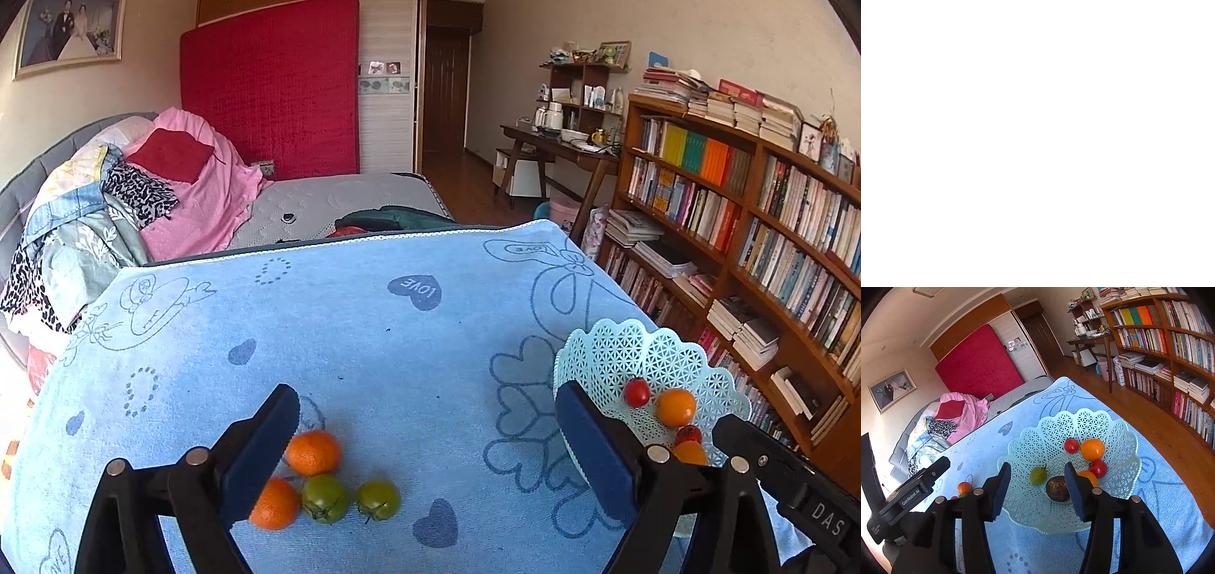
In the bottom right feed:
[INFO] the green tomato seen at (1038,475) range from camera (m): 0.214
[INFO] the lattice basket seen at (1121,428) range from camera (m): 0.176
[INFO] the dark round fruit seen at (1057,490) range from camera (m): 0.175
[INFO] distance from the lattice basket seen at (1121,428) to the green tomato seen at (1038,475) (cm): 15.1
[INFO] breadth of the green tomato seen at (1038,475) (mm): 30
